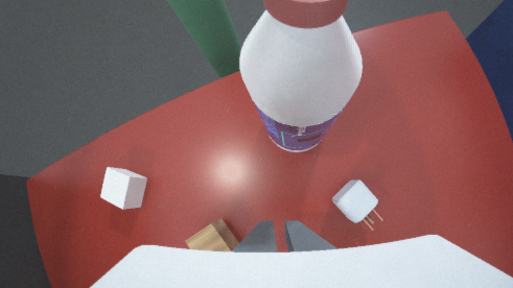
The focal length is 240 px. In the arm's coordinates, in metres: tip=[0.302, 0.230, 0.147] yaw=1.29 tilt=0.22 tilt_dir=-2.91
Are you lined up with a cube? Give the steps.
Cube: at (123, 188)
Where the gripper would land: (282, 211)
Offset right in the picture ≈ -0.164 m
Offset up in the picture ≈ 0.019 m
Picture right, in the arm's axes = (cos(yaw), sin(yaw)) = (cos(1.29), sin(1.29)) = (0.277, 0.961)
Picture up, in the arm's axes = (-sin(yaw), cos(yaw)) = (-0.961, 0.277)
Move = offset right * picture right + offset up * picture up = -0.164 * (0.277, 0.961) + 0.019 * (-0.961, 0.277) = (-0.064, -0.152) m
Target = tip + move = (0.302, 0.230) + (-0.064, -0.152) = (0.238, 0.078) m
Length of the move = sqrt((-0.064)^2 + (-0.152)^2) = 0.165 m
Lined up (within 0.02 m)? 0.165 >= 0.02, so no
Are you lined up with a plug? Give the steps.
Plug: at (356, 203)
Where the gripper would land: (282, 211)
Offset right in the picture ≈ 0.066 m
Offset up in the picture ≈ 0.010 m
Picture right, in the arm's axes = (cos(yaw), sin(yaw)) = (cos(1.29), sin(1.29)) = (0.277, 0.961)
Picture up, in the arm's axes = (-sin(yaw), cos(yaw)) = (-0.961, 0.277)
Move = offset right * picture right + offset up * picture up = 0.066 * (0.277, 0.961) + 0.010 * (-0.961, 0.277) = (0.009, 0.066) m
Target = tip + move = (0.302, 0.230) + (0.009, 0.066) = (0.311, 0.296) m
Length of the move = sqrt(0.009^2 + 0.066^2) = 0.067 m
Lined up (within 0.02 m)? 0.067 >= 0.02, so no
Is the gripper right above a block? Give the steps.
Block: at (213, 238)
Where the gripper would land: (282, 211)
Offset right in the picture ≈ -0.062 m
Offset up in the picture ≈ -0.023 m
Picture right, in the arm's axes = (cos(yaw), sin(yaw)) = (cos(1.29), sin(1.29)) = (0.277, 0.961)
Picture up, in the arm's axes = (-sin(yaw), cos(yaw)) = (-0.961, 0.277)
Move = offset right * picture right + offset up * picture up = -0.062 * (0.277, 0.961) + (-0.023) * (-0.961, 0.277) = (0.005, -0.066) m
Target = tip + move = (0.302, 0.230) + (0.005, -0.066) = (0.307, 0.164) m
Length of the move = sqrt(0.005^2 + (-0.066)^2) = 0.066 m
Lined up (within 0.02 m)? 0.066 >= 0.02, so no
